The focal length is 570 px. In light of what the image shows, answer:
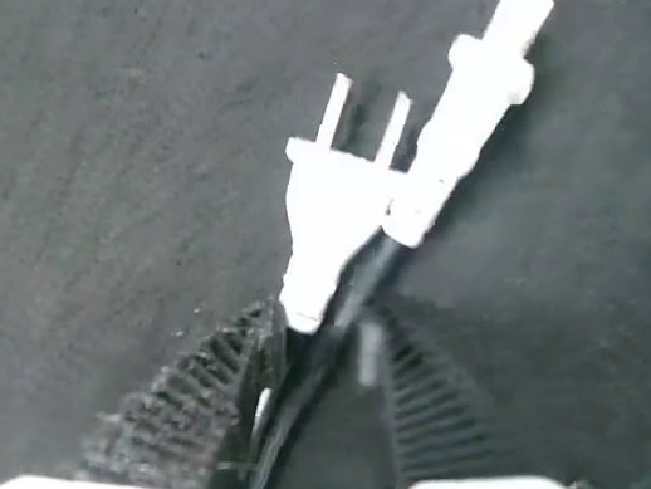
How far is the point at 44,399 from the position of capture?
129mm

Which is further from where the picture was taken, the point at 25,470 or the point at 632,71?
the point at 25,470

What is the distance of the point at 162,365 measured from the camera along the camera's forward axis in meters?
0.125

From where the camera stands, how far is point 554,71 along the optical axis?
0.109 meters

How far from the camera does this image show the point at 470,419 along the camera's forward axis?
9.3 cm

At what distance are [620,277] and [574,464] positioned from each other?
0.039m

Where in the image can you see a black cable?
(289, 414)

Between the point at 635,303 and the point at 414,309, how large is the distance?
0.138 ft

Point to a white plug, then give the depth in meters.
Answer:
[332,208], 0.109 meters

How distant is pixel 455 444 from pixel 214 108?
7.9 centimetres

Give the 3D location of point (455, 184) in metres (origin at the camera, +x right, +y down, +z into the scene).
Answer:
(0.026, -0.012, 0.113)

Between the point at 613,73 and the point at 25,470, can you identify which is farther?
the point at 25,470

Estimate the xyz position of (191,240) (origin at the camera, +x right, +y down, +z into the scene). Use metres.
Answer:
(-0.028, -0.001, 0.121)

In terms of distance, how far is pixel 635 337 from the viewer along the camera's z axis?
11.1cm

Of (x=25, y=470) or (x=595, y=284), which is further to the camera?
(x=25, y=470)

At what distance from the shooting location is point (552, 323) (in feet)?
0.370

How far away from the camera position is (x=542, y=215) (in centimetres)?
11.1

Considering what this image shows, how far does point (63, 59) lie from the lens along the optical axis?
0.122m

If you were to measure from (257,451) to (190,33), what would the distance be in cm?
8.8
